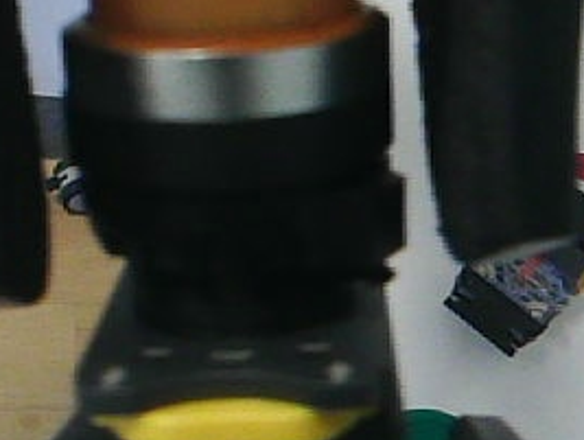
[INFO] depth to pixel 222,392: 8.0cm
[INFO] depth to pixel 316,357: 8.1cm
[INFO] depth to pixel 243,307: 8.2cm
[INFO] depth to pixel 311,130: 7.7cm
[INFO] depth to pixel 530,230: 8.1cm
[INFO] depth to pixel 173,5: 7.5cm
